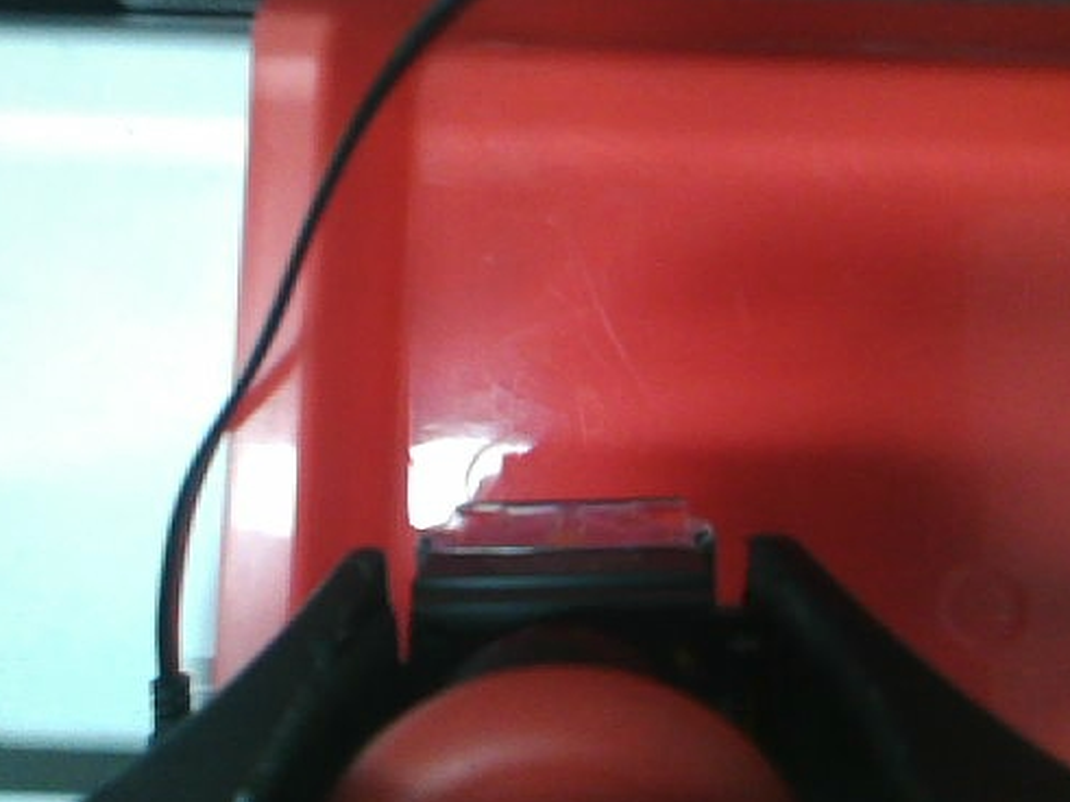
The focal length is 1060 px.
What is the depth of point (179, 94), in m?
0.205
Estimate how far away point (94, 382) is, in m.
0.203
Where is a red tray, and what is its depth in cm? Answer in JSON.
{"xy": [853, 317], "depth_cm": 19.4}
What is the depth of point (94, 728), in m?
0.199
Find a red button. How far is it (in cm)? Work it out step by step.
Position in the image: (563, 774)
Endpoints: (347, 774), (776, 774)
Apparent span = 776 - 347 = 429 px
Physical span ≈ 3.1 cm
Depth = focal length · physical span / apparent span = 1060 · 3.1 / 429 = 7.7 cm
